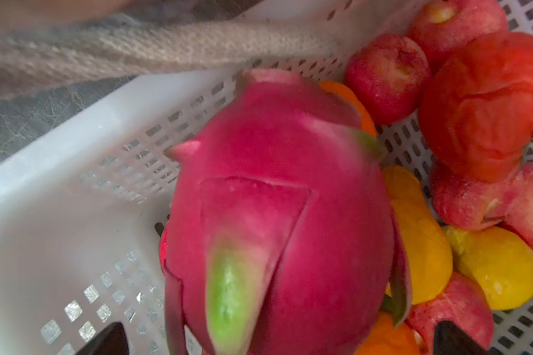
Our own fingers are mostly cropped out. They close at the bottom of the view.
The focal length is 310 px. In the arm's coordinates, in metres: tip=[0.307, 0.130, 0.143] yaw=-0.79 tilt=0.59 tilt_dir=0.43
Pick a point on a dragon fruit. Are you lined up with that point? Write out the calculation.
Dragon fruit: at (284, 249)
Where the gripper would land: (271, 343)
Gap right in the image ≈ 0.001 m
Gap up in the image ≈ 0.029 m
Image right, in the arm's axes = (cos(yaw), sin(yaw)) = (cos(-0.79), sin(-0.79)) = (0.704, -0.710)
Image up, in the arm's axes = (-sin(yaw), cos(yaw)) = (0.710, 0.704)
Move = gap right × image right + gap up × image up = 0.001 × (0.704, -0.710) + 0.029 × (0.710, 0.704) = (0.021, 0.020) m
New position = tip + move = (0.307, 0.130) + (0.021, 0.020) = (0.328, 0.150) m
Distance to move = √(0.021² + 0.020²) = 0.029 m
Lined up (within 0.02 m)? 0.029 ≥ 0.02, so no
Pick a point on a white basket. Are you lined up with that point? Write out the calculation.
White basket: at (46, 264)
Where the gripper would land: (271, 343)
Gap right in the image ≈ -0.082 m
Gap up in the image ≈ 0.015 m
Image right, in the arm's axes = (cos(yaw), sin(yaw)) = (cos(-0.79), sin(-0.79)) = (0.704, -0.710)
Image up, in the arm's axes = (-sin(yaw), cos(yaw)) = (0.710, 0.704)
Move = gap right × image right + gap up × image up = -0.082 × (0.704, -0.710) + 0.015 × (0.710, 0.704) = (-0.047, 0.069) m
New position = tip + move = (0.307, 0.130) + (-0.047, 0.069) = (0.260, 0.199) m
Distance to move = √((-0.047)² + 0.069²) = 0.083 m
Lined up (within 0.02 m)? 0.083 ≥ 0.02, so no
